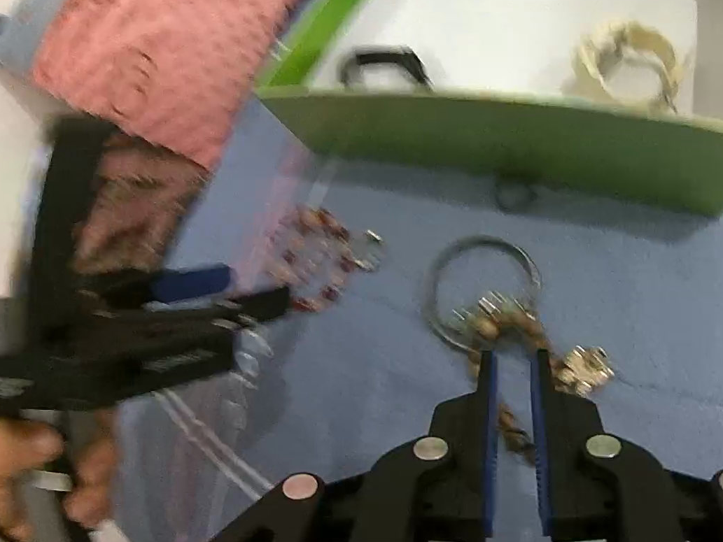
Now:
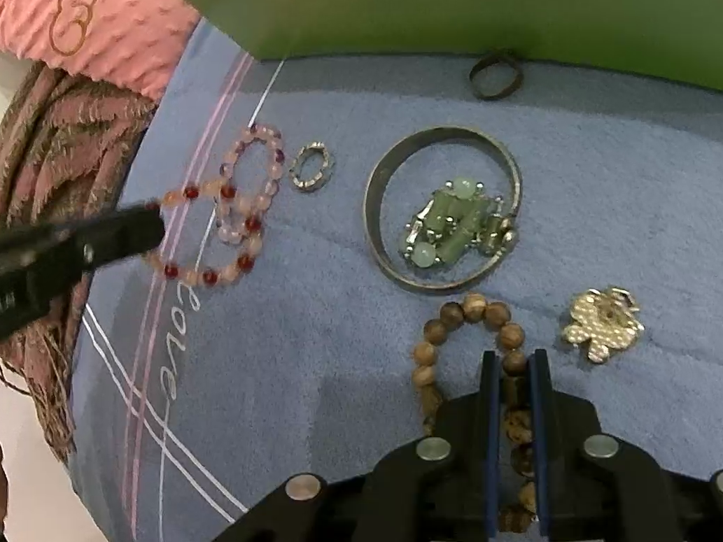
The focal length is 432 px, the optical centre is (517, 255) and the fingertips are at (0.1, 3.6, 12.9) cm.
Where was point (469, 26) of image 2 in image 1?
[491, 155]
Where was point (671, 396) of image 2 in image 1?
[636, 418]
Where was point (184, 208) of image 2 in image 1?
[256, 271]
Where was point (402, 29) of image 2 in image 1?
[441, 153]
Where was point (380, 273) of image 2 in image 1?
[434, 337]
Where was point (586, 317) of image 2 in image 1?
[574, 365]
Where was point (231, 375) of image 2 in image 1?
[306, 410]
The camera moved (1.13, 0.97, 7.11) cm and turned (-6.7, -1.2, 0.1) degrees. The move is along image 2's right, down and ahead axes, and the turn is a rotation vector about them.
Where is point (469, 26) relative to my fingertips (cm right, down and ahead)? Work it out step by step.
Match in image 1: (491, 155)
Lens distortion: too large to triangulate
Estimated depth ≈ 14.6 cm
Right of the camera ≈ -1.8 cm
Down from the camera ≈ -8.7 cm
From the fingertips = (right, down, depth) − fingertips = (-1.8, -8.7, 14.6) − (0.1, 3.6, 12.9) = (-1.9, -12.3, 1.7) cm
Would closing now pinch that exact spot? no
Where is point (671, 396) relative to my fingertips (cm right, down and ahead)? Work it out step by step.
Match in image 1: (636, 418)
Lens distortion: too large to triangulate
Estimated depth ≈ 12.1 cm
Right of the camera ≈ 4.7 cm
Down from the camera ≈ 4.3 cm
From the fingertips = (right, down, depth) − fingertips = (4.7, 4.3, 12.1) − (0.1, 3.6, 12.9) = (4.6, 0.7, -0.8) cm
Would closing now pinch that exact spot? maybe
